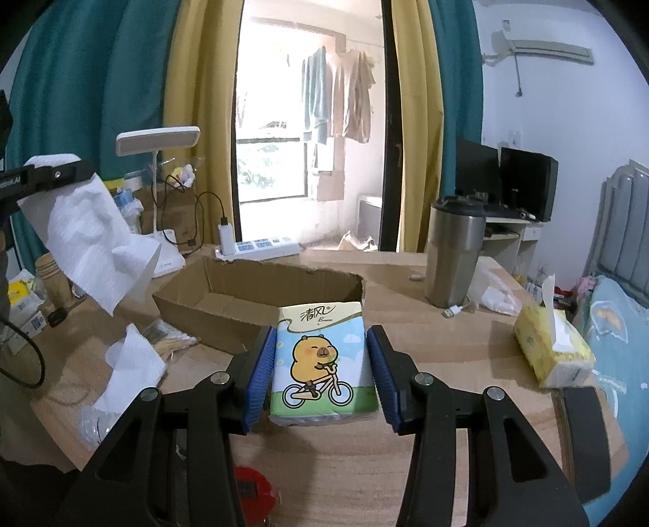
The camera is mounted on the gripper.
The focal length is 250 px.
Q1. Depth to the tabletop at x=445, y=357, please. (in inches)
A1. 10.3 inches.

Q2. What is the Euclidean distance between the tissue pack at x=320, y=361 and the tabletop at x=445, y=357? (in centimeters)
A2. 23.1 centimeters.

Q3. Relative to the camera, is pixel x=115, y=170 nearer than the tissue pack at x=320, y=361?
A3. Nope.

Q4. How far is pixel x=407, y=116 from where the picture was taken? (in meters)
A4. 0.821 meters.

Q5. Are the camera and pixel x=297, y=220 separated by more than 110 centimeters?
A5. Yep.

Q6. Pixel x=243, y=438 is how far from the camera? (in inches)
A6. 7.0 inches.

